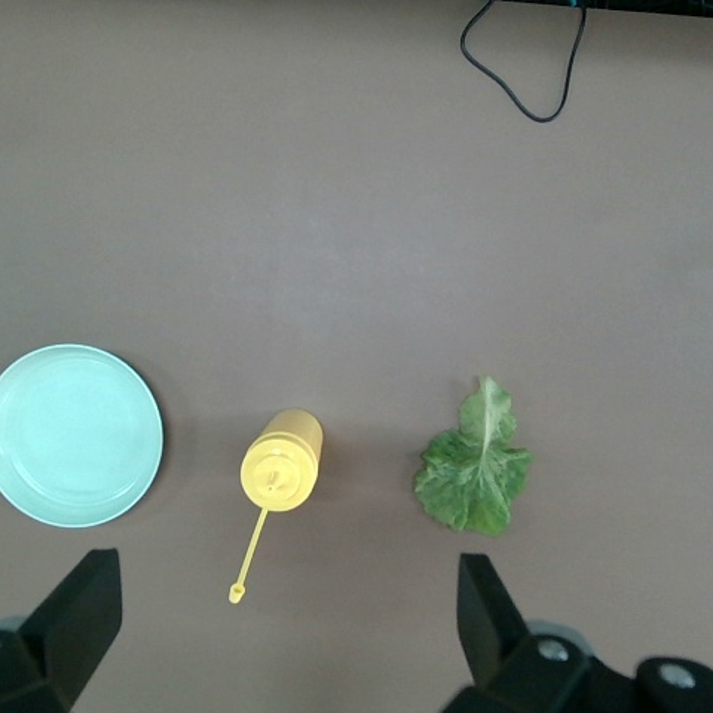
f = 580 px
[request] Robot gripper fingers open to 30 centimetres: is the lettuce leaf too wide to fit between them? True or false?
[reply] false
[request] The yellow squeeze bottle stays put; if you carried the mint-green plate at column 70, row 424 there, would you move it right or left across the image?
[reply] right
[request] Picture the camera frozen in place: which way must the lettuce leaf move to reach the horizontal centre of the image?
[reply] left
